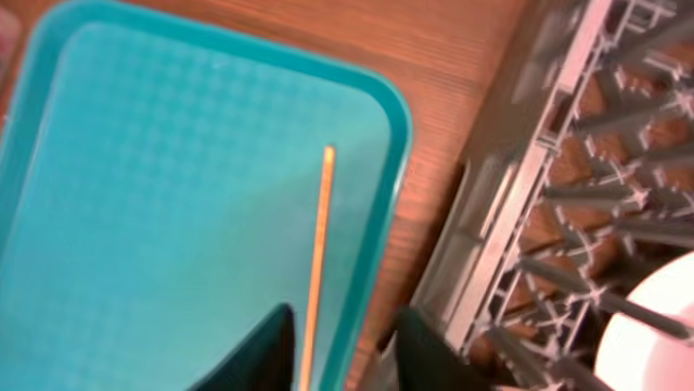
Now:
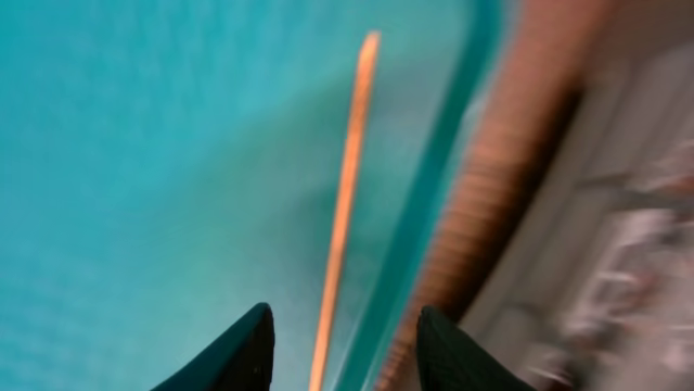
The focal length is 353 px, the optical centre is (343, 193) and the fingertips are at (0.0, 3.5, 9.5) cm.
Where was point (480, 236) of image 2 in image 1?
[406, 270]
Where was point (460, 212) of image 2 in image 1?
[393, 255]
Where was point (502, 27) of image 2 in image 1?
[410, 135]
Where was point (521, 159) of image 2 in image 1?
[428, 218]
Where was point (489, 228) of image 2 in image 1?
[411, 264]
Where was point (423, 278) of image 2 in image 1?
[372, 301]
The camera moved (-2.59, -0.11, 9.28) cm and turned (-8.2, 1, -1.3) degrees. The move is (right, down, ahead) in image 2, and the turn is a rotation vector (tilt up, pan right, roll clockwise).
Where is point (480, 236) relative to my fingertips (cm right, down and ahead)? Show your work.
Same point in image 1: (406, 270)
Lens distortion: small
Without the rotation = (406, 270) rotated by (8.2, -1, 1.3) degrees = (397, 219)
Parallax in x = 397 - 480 = -83 px
Pixels from centre = 397 - 343 = 54 px
Depth = (focal length * move right - pixels from centre * move ahead) / parallax = (353 * (-2.59) - 54 * 9.28) / (-83) = (-914.27 - 501.12) / (-83) = -1415.39 / (-83) = 17.1 cm
Right of the camera = (x - centre x) * depth / focal length = (480 - 343) * 17.1 / 353 = 6.6 cm
Down from the camera = (y - centre y) * depth / focal length = (236 - 193) * 17.1 / 353 = 2.1 cm
From the fingertips = (right, down, depth) - fingertips = (6.6, 2.1, 17.1) - (0.0, 3.5, 9.5) = (6.6, -1.4, 7.6) cm
Would closing now pinch that exact spot? no
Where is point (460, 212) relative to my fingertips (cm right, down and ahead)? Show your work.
Same point in image 1: (393, 255)
Lens distortion: small
Without the rotation = (393, 255) rotated by (8.2, -1, 1.3) degrees = (385, 205)
Parallax in x = 385 - 460 = -75 px
Pixels from centre = 385 - 343 = 42 px
Depth = (focal length * move right - pixels from centre * move ahead) / parallax = (353 * (-2.59) - 42 * 9.28) / (-75) = (-914.27 - 389.76) / (-75) = -1304.03 / (-75) = 17.4 cm
Right of the camera = (x - centre x) * depth / focal length = (460 - 343) * 17.4 / 353 = 5.8 cm
Down from the camera = (y - centre y) * depth / focal length = (212 - 193) * 17.4 / 353 = 0.9 cm
From the fingertips = (right, down, depth) - fingertips = (5.8, 0.9, 17.4) - (0.0, 3.5, 9.5) = (5.8, -2.6, 7.9) cm
Would closing now pinch that exact spot? no
